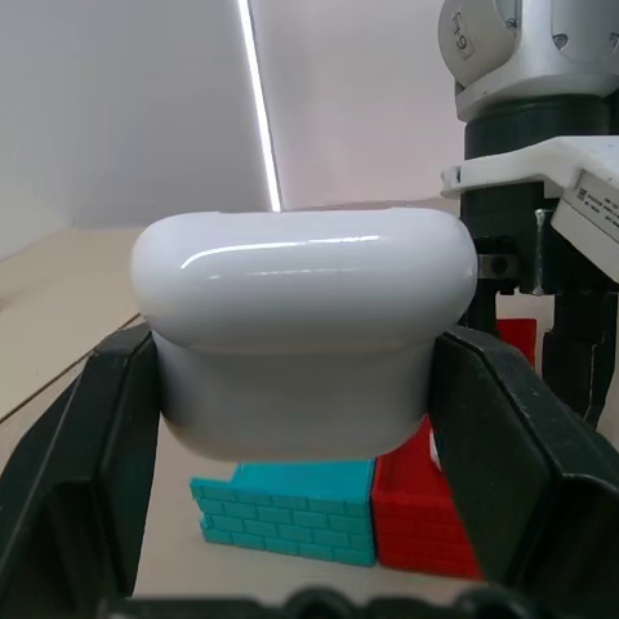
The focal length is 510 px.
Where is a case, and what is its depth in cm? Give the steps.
Pixel: (302, 328)
Opposite edges: (154, 338), (444, 332)
Apparent span = √((444 - 154)² + (338 - 332)²) = 290 px
Real span ≈ 4.7 cm
Distance from the camera = focal length · real span / apparent span = 510 · 4.7 / 290 = 8.3 cm
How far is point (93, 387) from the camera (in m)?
0.07
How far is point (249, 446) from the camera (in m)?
0.09
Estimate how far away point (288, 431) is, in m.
0.09
